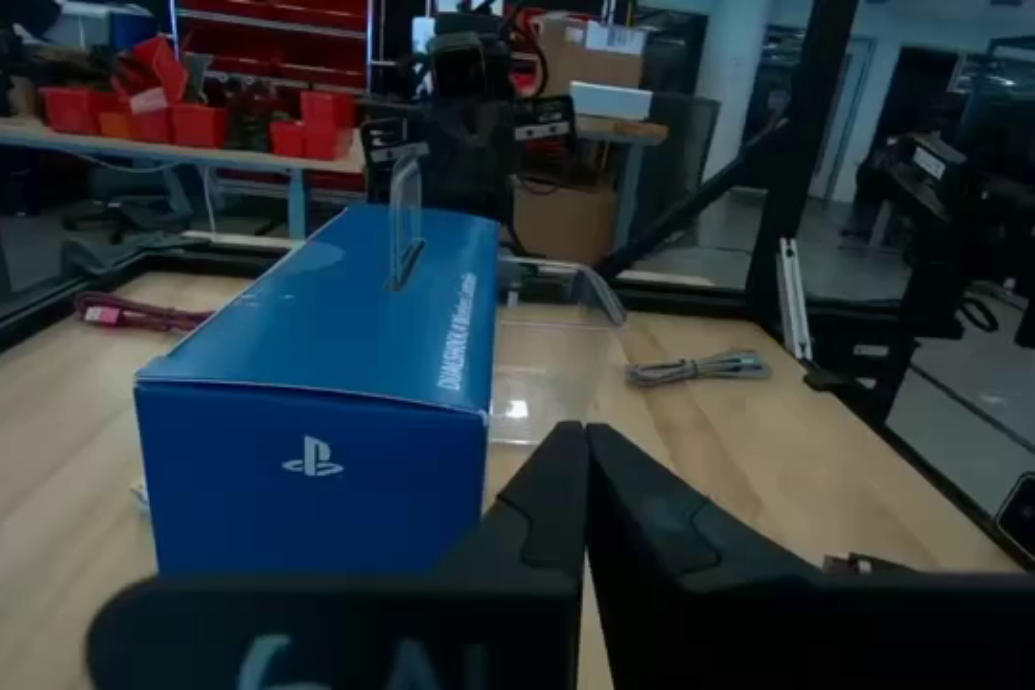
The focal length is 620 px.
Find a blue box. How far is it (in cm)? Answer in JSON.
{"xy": [332, 401], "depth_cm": 11.6}
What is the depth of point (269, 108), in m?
2.125
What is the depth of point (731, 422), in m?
0.529
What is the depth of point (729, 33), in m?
5.020
